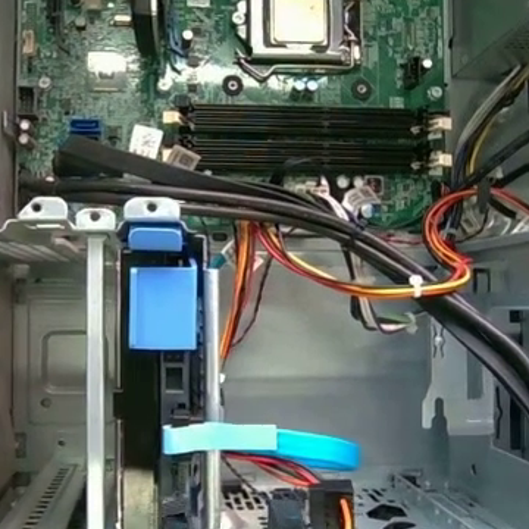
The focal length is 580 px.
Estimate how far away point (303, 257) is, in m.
0.34
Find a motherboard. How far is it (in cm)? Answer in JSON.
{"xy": [257, 56], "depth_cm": 32.5}
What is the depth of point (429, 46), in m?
0.34
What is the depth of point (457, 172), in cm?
32.6
